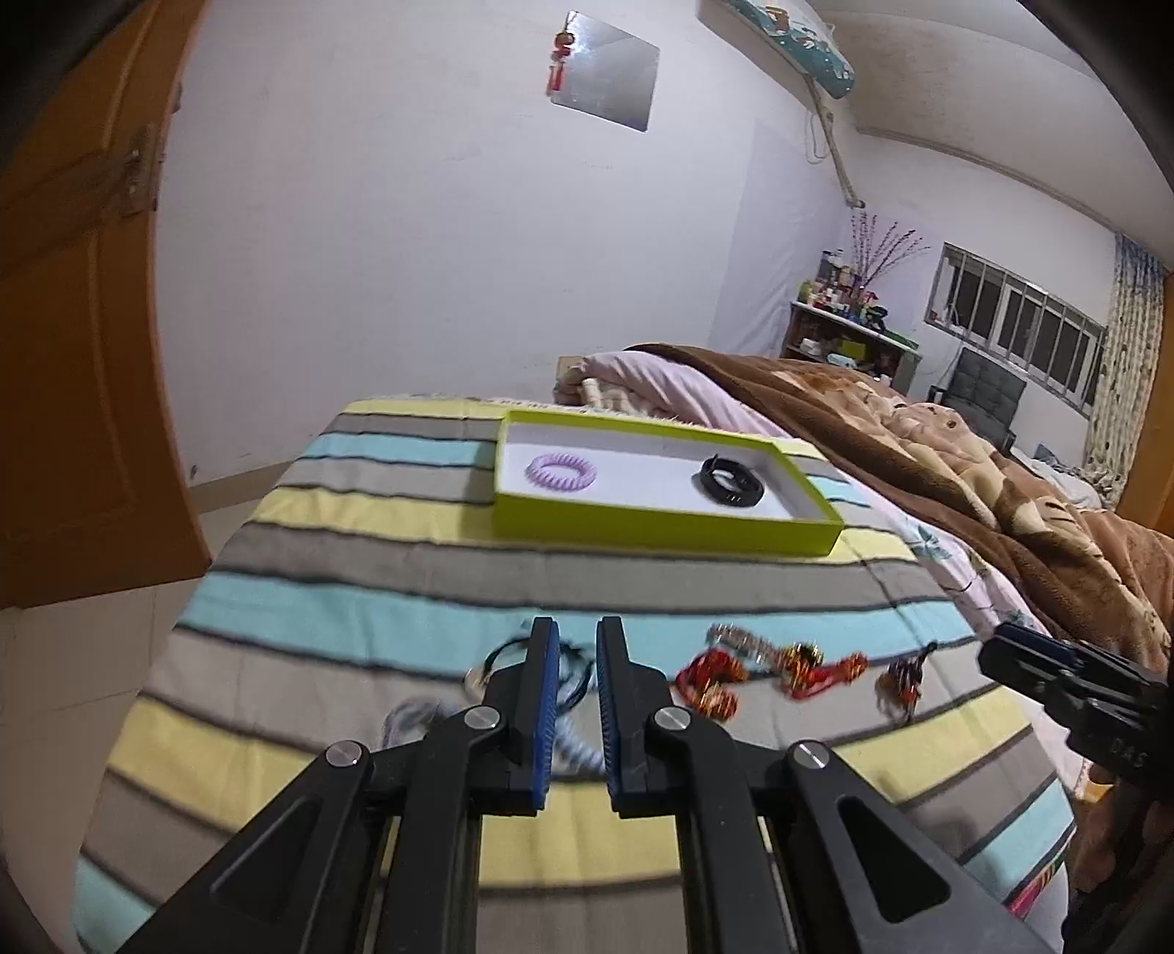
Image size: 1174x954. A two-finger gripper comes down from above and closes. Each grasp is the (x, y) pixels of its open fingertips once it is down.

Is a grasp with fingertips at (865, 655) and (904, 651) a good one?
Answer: No

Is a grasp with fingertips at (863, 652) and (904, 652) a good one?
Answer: No

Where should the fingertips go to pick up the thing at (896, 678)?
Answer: [[868, 691], [928, 678]]

